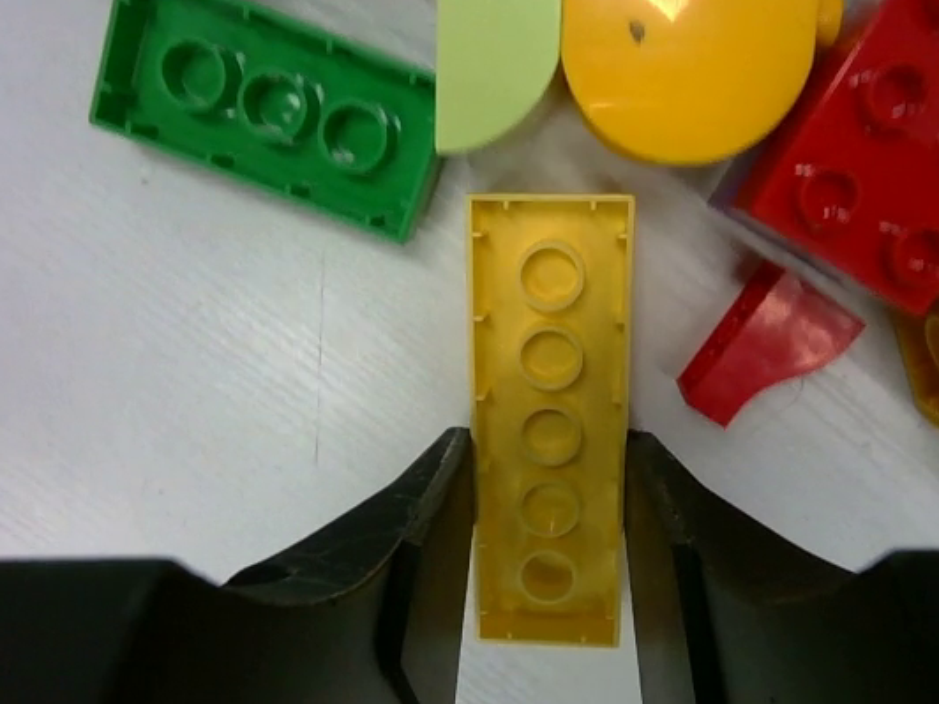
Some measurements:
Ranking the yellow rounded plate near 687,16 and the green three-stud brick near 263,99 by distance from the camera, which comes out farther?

The more distant is the green three-stud brick.

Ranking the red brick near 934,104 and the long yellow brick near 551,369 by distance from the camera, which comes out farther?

The more distant is the long yellow brick.

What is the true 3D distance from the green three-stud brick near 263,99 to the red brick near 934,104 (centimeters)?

It's about 11.5 centimeters.

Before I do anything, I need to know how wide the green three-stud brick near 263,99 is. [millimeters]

roughly 31 millimeters

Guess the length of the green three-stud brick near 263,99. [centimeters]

I'd put the green three-stud brick near 263,99 at 6.4 centimeters.

